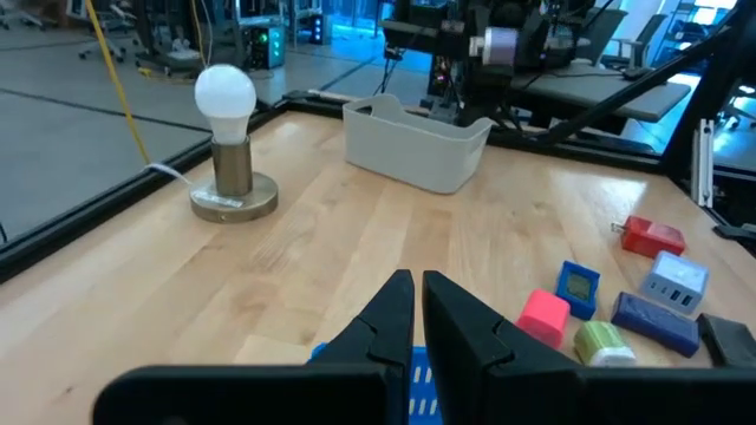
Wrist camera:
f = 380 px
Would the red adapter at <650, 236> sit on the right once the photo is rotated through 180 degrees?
No.
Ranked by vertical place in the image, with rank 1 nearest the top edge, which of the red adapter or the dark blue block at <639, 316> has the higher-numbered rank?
The dark blue block.
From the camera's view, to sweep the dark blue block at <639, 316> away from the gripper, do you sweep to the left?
No.
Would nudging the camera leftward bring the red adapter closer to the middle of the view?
No.
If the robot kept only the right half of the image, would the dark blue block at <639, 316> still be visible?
Yes.
